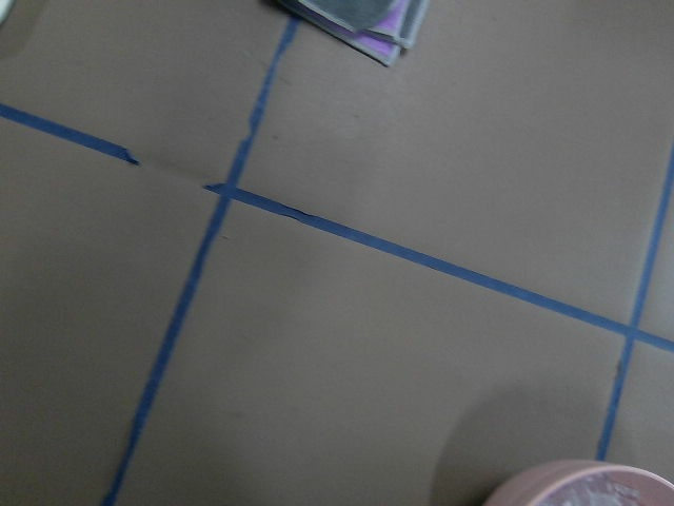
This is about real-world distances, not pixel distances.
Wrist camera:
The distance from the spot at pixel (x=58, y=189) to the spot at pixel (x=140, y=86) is 0.10 m.
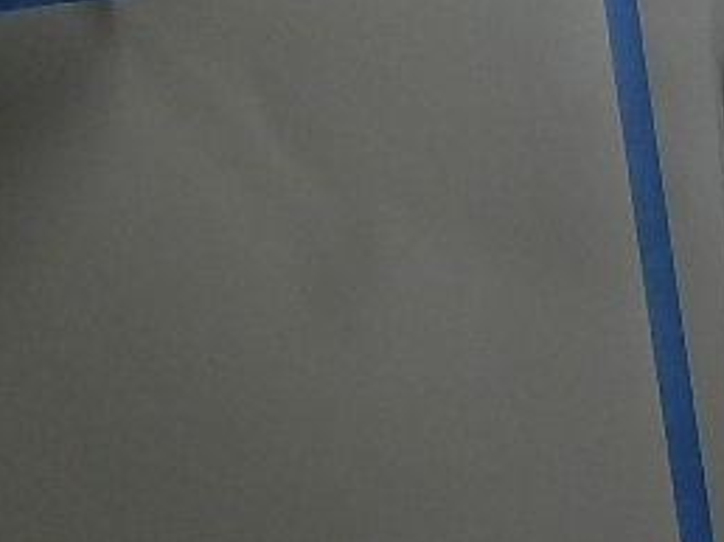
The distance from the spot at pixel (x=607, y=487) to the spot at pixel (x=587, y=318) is 0.05 m.
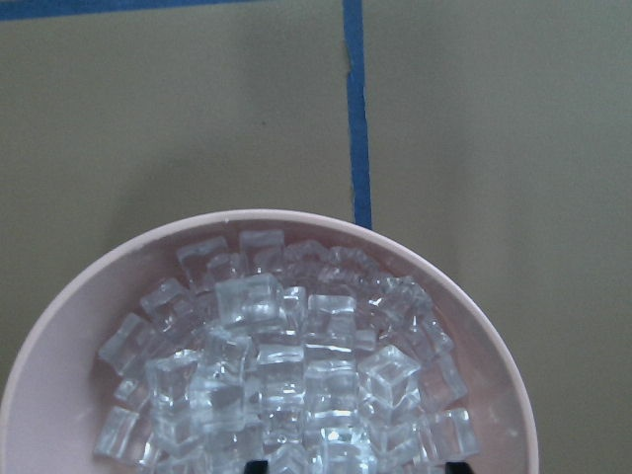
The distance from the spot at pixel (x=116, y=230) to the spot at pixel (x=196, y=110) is 0.08 m.
